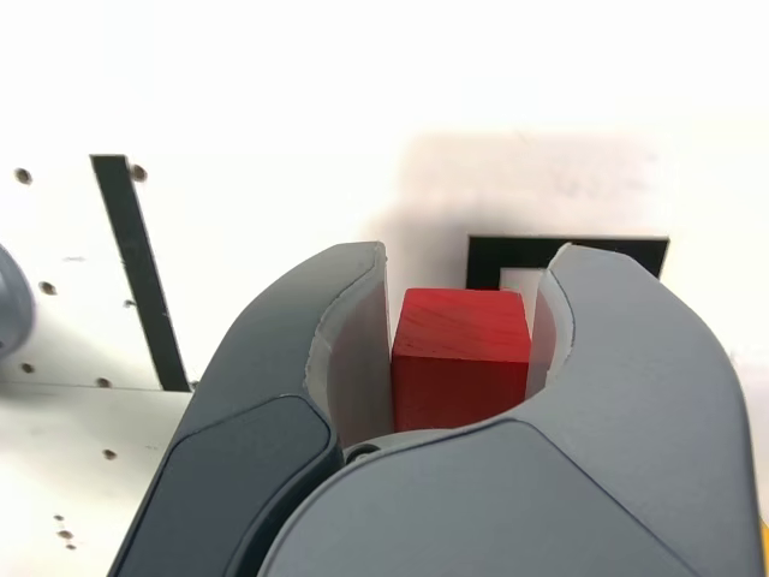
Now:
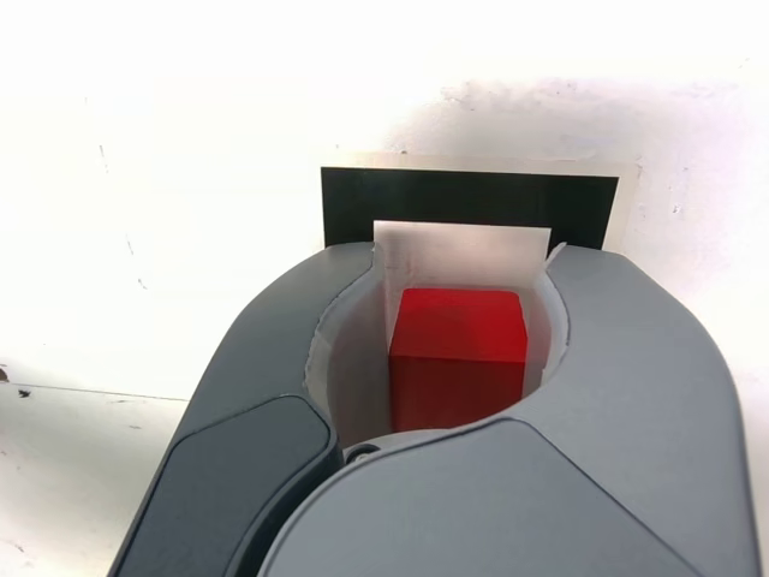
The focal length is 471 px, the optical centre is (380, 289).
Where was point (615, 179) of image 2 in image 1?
[667, 240]
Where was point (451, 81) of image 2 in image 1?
[562, 181]
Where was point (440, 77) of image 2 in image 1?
[555, 179]
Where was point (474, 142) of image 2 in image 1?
[574, 218]
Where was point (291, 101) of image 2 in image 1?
[453, 194]
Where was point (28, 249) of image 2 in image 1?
[242, 294]
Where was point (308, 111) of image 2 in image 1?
[464, 200]
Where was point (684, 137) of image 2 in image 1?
[712, 213]
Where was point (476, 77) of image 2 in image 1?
[578, 179]
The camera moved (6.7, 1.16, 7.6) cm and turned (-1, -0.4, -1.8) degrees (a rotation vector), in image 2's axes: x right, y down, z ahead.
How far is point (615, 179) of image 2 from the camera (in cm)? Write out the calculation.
Same point in image 1: (667, 240)
Lens distortion: small
Corrected for the turn = (667, 240) rotated by (1, 0.4, 1.8) degrees = (674, 241)
Shift in y = 241 - 179 = 62 px
Pixels from centre = 241 - 289 = -48 px
Depth = (focal length · move down - pixels from centre · move ahead) / shift = (471 · 1.16 - (-48) · 7.6) / 62 = (546.36 - (-364.8)) / 62 = 911.16 / 62 = 14.7 cm
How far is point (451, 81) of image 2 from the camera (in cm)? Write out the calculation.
Same point in image 1: (562, 181)
Lens distortion: small
Corrected for the turn = (562, 181) rotated by (1, 0.4, 1.8) degrees = (570, 178)
Shift in x = 570 - 451 = 119 px
Pixels from centre = 570 - 380 = 190 px
Depth = (focal length · move right - pixels from centre · move ahead) / shift = (471 · 6.7 - 190 · 7.6) / 119 = (3155.7 - 1444) / 119 = 1711.7 / 119 = 14.4 cm
